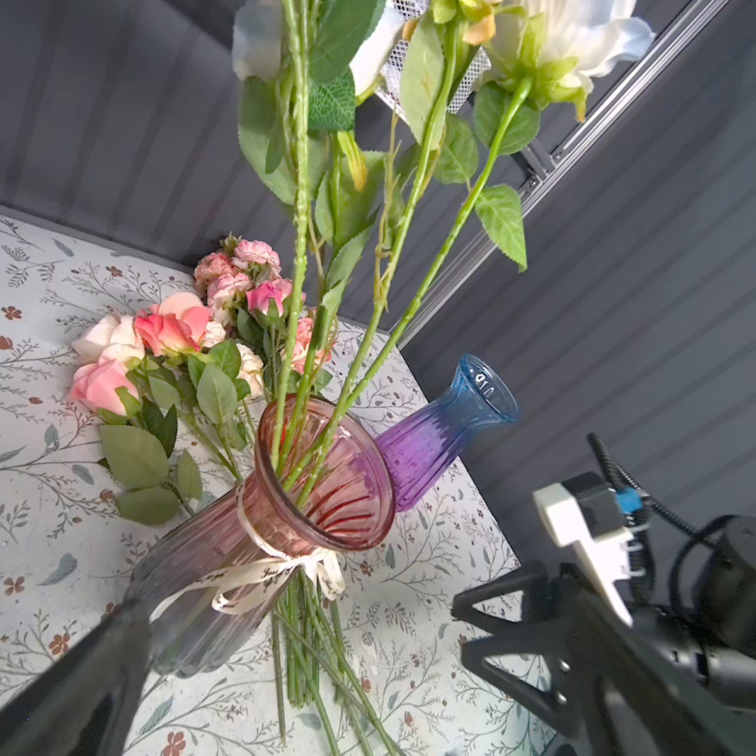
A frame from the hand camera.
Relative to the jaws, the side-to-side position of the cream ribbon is 51 mm to the left.
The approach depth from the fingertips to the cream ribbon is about 113 mm.
